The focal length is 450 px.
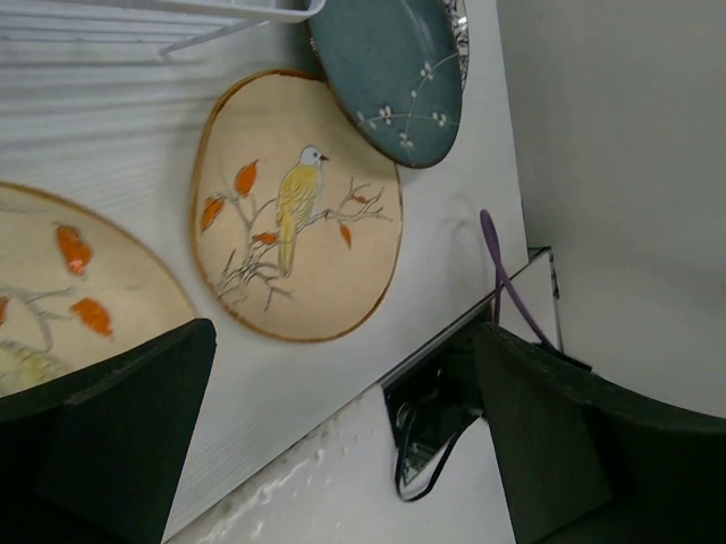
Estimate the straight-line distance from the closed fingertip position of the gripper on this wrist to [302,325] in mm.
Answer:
187

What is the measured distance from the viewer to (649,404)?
8.0 centimetres

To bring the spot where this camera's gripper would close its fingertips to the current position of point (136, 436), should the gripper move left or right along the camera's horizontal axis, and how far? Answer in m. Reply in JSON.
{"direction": "left", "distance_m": 0.044}

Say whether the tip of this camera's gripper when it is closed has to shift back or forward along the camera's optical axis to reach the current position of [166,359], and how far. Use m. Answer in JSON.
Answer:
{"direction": "back", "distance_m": 0.036}

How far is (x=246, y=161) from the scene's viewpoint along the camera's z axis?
0.305 metres

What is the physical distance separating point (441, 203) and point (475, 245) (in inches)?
3.38

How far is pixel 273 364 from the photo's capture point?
0.340 m

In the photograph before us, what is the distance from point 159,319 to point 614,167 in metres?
0.612

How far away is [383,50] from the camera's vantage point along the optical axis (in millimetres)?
378

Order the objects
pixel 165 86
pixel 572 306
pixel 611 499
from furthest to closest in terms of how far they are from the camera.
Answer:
1. pixel 572 306
2. pixel 165 86
3. pixel 611 499

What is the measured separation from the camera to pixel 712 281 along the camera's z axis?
582 millimetres

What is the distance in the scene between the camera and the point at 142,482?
0.101 m

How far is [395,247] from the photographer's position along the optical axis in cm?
39.7

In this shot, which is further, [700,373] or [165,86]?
[700,373]

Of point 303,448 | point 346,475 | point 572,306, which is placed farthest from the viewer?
point 572,306

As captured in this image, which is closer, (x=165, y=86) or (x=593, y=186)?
(x=165, y=86)

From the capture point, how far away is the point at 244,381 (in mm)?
321

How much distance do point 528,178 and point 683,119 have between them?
208 mm

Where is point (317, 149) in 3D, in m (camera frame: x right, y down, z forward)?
(-0.033, -0.102, 0.348)

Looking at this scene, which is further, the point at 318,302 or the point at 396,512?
the point at 396,512

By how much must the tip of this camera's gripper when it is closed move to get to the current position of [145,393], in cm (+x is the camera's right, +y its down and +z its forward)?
(-4.4, 1.0, -4.7)

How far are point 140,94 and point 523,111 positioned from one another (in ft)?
1.856

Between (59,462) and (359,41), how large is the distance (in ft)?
1.177

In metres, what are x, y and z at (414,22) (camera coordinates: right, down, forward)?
(0.052, -0.237, 0.406)

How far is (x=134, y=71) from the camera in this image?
25.9cm

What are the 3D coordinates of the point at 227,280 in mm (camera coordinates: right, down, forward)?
(-86, 1, 291)

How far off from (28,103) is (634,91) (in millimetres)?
638
